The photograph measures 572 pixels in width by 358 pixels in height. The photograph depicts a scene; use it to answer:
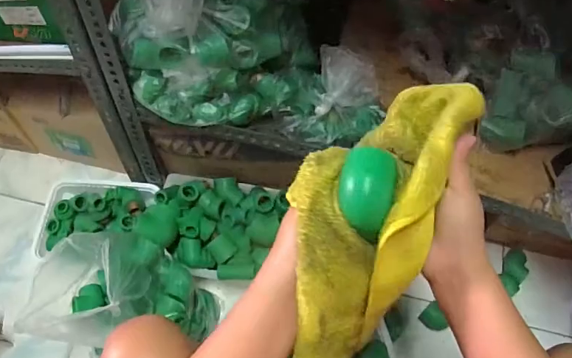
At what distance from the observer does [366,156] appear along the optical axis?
34.3 cm

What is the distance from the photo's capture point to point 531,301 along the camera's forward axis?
2.819 ft

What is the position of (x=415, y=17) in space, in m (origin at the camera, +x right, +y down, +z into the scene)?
(0.231, -0.291, 0.748)

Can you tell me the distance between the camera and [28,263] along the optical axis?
0.86 m

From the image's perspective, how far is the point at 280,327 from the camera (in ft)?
1.09

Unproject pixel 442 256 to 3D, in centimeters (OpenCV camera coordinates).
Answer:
(13.1, 6.1, 36.0)

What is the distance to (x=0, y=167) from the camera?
1.02 m

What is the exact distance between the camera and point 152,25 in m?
0.59

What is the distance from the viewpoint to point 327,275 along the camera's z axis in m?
0.34

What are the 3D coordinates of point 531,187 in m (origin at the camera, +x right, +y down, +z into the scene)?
(0.411, -0.001, 0.684)

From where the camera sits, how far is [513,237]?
91.4cm

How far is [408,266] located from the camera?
1.185ft
